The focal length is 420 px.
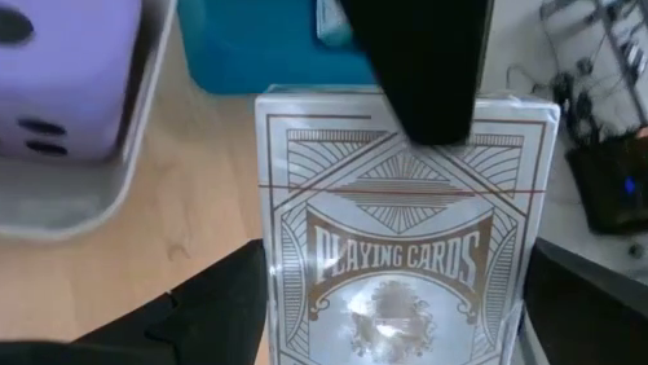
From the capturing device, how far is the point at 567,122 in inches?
85.31

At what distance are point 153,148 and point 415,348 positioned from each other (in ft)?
0.674

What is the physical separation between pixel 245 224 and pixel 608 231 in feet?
7.574

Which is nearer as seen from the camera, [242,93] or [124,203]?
[124,203]

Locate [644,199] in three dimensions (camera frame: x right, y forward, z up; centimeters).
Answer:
(153.8, 189.2, -8.4)

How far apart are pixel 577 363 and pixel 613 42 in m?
2.792

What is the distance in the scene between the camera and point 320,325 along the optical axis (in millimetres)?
104

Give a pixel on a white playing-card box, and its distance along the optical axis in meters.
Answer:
(397, 259), 0.097 meters

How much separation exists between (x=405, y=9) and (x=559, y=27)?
285.3 centimetres

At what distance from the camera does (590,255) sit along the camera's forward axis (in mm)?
1981

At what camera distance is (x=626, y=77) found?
217.4 cm

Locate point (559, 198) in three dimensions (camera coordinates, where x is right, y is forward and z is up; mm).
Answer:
(1159, 1981, -80)

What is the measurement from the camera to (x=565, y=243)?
1.903 meters

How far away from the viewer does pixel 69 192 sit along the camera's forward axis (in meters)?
0.224

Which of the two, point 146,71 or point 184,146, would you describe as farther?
point 184,146

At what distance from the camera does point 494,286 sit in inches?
3.85

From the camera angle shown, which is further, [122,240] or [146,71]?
[122,240]

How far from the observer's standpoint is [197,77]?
271mm
